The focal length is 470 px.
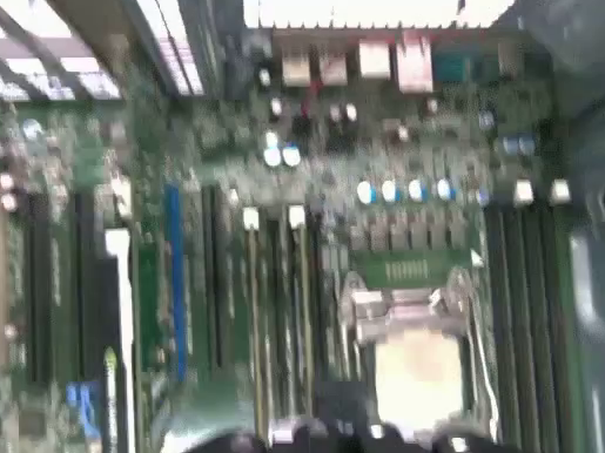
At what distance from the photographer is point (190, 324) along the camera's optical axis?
0.701ft

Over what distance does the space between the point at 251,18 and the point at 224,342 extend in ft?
0.46

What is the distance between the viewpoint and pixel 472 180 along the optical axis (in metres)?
0.24

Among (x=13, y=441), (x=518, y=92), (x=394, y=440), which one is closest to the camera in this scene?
(x=394, y=440)

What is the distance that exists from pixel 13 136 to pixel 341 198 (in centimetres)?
15.0

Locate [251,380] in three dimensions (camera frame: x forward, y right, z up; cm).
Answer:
(21.4, -2.3, -7.1)

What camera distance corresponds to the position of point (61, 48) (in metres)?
0.16

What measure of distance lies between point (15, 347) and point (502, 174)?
24.2 centimetres

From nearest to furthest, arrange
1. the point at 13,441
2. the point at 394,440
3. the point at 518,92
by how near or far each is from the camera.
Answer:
the point at 394,440, the point at 13,441, the point at 518,92

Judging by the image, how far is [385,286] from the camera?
23.4cm

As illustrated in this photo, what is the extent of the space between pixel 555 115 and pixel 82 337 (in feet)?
0.82

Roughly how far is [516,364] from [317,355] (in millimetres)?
97

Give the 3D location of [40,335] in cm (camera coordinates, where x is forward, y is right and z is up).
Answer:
(19.3, -10.8, -4.5)

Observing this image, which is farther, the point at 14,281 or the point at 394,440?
the point at 14,281

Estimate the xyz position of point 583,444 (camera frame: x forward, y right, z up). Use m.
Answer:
(0.223, 0.136, -0.106)

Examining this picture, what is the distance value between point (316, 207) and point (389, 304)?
0.06 meters

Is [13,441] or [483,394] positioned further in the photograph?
[483,394]

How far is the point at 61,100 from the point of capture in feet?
0.66

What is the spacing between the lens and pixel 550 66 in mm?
217

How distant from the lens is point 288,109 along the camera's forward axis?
23.2cm

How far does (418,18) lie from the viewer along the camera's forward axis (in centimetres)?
18.7

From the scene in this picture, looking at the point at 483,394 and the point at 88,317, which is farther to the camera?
the point at 483,394

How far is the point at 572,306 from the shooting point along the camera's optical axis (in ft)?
0.79
